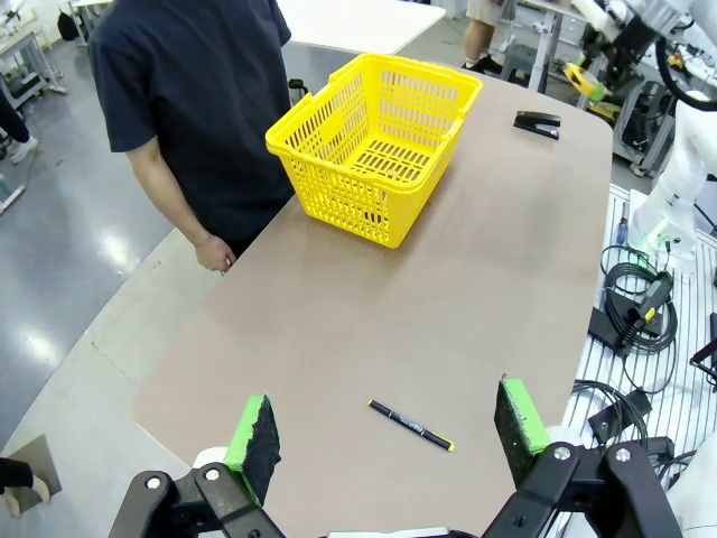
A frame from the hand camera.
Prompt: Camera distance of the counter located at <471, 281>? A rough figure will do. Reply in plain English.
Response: Around 662 millimeters.

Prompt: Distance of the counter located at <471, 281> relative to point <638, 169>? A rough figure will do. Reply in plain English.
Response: roughly 2241 millimeters

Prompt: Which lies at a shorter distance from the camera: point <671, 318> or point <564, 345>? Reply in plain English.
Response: Point <564, 345> is in front.

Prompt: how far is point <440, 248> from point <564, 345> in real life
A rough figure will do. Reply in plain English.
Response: 270 millimeters

